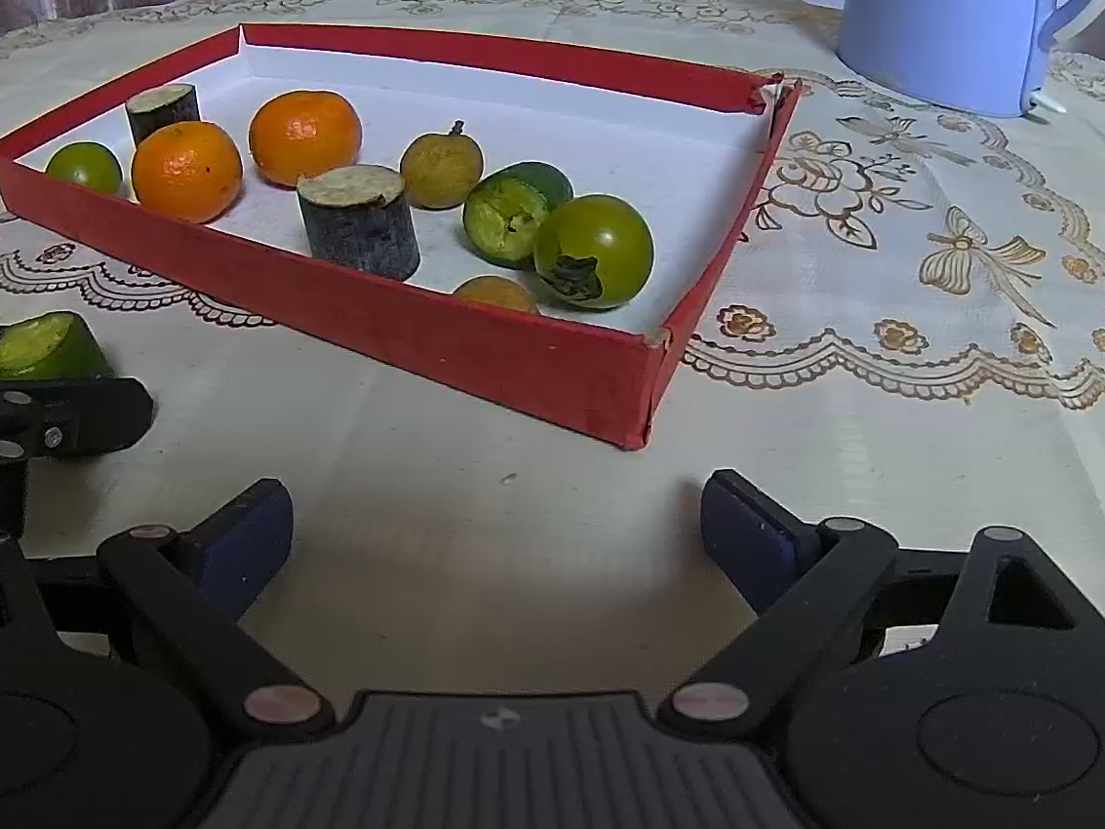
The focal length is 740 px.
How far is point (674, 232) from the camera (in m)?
0.251
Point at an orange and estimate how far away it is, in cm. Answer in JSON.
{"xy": [300, 134], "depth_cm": 27.0}
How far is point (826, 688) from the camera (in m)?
0.055
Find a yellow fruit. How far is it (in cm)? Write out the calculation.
Location: (442, 165)
Opposite edges: (428, 134), (457, 205)
Size in the image = √((457 - 428)² + (205 - 134)²) = 77 px
True size ≈ 2.9 cm
Depth = focal length × true size / size in the image = 740 × 2.9 / 77 = 27.9 cm
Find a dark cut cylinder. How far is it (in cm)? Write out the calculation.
Location: (355, 209)
Opposite edges: (307, 237), (411, 216)
Size in the image = √((411 - 307)² + (237 - 216)²) = 106 px
True size ≈ 3.3 cm
Depth = focal length × true size / size in the image = 740 × 3.3 / 106 = 23.0 cm
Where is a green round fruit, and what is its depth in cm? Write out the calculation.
Location: (593, 253)
Opposite edges: (554, 211), (636, 293)
Size in the image = √((636 - 554)² + (293 - 211)²) = 116 px
True size ≈ 3.3 cm
Depth = focal length × true size / size in the image = 740 × 3.3 / 116 = 21.1 cm
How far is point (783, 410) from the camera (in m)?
0.184
